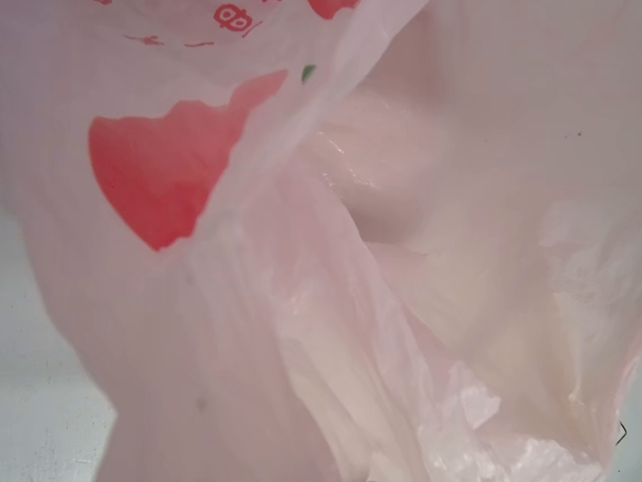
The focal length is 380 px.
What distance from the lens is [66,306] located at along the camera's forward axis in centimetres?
20.4

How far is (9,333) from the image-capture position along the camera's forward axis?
0.195 metres

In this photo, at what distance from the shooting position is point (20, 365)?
0.645ft

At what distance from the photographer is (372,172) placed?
0.288m

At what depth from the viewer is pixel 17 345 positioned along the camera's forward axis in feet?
0.645

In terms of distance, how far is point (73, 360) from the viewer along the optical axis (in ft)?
0.681

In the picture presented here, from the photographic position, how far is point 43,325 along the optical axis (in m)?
0.202

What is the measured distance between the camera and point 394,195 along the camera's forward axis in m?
0.294

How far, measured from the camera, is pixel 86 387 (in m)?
0.209
